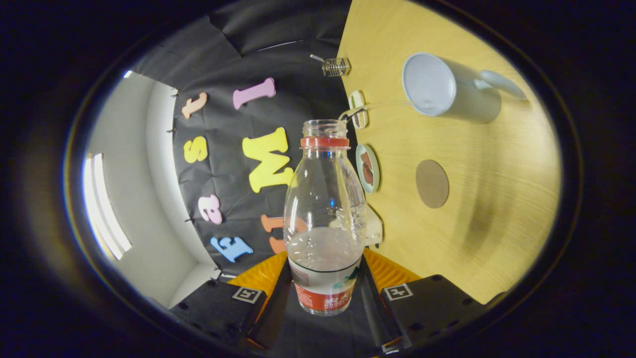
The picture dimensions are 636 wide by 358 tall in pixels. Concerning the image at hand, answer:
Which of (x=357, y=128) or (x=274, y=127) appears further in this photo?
(x=274, y=127)

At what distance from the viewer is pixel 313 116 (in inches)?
30.75

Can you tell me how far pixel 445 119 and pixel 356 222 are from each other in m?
0.250

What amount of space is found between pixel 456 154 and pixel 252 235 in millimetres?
1031

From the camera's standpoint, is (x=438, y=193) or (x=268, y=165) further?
(x=268, y=165)

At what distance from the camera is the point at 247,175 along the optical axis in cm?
82.3

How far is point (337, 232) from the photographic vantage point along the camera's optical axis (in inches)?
3.64

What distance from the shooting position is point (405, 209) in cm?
37.1

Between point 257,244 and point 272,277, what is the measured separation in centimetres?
94.3

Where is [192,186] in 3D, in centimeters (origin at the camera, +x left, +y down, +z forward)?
(89.7, 4.6, 81.9)

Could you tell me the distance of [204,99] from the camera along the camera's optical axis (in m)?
0.696

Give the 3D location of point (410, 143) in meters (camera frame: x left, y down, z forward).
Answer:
(-0.192, -0.093, 0.304)

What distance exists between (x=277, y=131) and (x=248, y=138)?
17.2cm

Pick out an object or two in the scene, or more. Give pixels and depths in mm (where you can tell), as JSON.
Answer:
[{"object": "white cup", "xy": [447, 89]}, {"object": "round brown coaster", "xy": [432, 183], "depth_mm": 257}]

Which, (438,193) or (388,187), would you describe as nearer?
(438,193)

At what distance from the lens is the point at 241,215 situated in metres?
0.849

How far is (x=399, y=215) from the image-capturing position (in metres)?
0.404

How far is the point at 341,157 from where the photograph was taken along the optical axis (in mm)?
97
